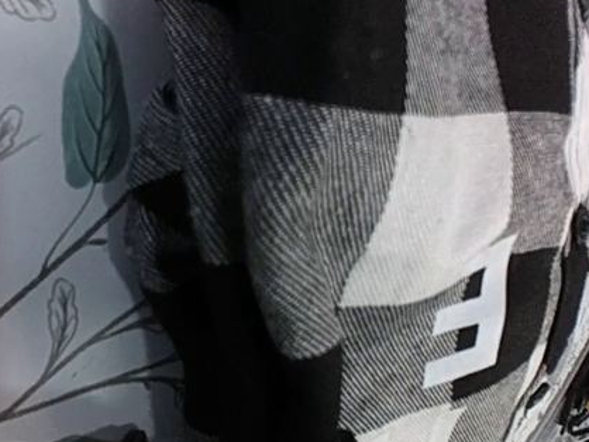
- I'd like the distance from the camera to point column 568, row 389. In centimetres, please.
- 46.9 centimetres
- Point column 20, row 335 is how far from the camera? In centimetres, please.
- 7.2 centimetres
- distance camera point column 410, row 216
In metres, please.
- 0.075 metres
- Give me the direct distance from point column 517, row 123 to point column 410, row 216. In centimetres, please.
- 3.9 centimetres
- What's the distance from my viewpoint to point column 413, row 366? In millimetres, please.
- 97 millimetres
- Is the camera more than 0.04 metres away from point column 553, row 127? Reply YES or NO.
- YES
